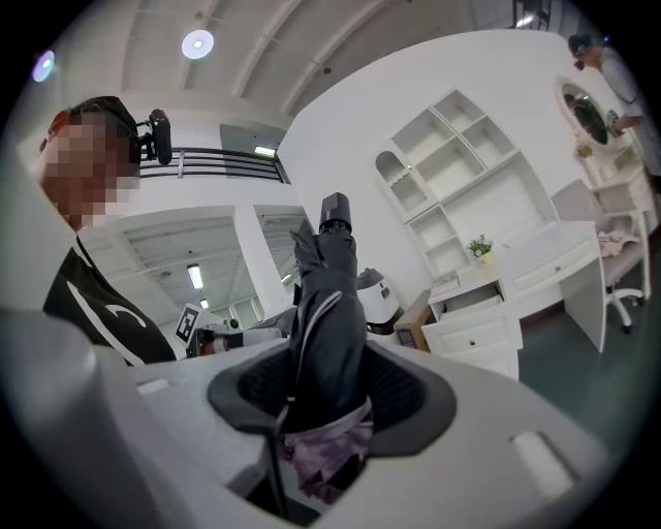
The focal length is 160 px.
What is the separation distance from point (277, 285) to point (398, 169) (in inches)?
61.32

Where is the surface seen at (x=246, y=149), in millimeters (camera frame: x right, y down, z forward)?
(-2313, -3103, 3378)

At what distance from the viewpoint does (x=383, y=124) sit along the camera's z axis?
1231 millimetres

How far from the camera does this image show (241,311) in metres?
5.02

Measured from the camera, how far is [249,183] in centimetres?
183.8

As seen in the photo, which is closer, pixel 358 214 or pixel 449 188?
pixel 449 188

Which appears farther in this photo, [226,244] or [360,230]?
[226,244]

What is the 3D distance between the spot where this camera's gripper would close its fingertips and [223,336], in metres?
0.16

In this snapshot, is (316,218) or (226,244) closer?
(316,218)

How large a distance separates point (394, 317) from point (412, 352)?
125.5cm

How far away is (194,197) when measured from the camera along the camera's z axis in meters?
1.28

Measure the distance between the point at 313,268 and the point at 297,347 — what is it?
57 mm

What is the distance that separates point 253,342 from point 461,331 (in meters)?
0.71

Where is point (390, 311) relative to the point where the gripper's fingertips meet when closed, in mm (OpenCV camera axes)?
(483, 334, 1064)

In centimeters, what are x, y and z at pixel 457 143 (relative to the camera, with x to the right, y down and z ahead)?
(92.9, -88.7, 78.8)

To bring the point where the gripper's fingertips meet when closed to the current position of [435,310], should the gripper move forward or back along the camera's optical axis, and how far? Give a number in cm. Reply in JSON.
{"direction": "forward", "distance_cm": 67.7}

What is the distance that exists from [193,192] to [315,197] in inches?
59.51

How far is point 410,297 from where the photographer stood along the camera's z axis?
1433 millimetres

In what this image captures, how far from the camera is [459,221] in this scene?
1036 millimetres

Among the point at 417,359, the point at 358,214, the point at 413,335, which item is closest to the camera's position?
the point at 417,359

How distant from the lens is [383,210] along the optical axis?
1.48m

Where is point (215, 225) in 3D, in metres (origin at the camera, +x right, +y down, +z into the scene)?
(-1.716, -0.553, 1.965)

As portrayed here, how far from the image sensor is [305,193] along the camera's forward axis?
2199 millimetres

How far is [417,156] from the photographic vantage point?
3.668 ft

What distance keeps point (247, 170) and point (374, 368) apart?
9.737ft

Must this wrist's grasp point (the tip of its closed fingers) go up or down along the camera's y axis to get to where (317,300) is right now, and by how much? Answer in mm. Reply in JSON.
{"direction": "up", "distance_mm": 28}

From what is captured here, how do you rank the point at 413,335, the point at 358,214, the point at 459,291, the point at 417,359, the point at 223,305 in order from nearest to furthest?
the point at 417,359 < the point at 459,291 < the point at 413,335 < the point at 358,214 < the point at 223,305
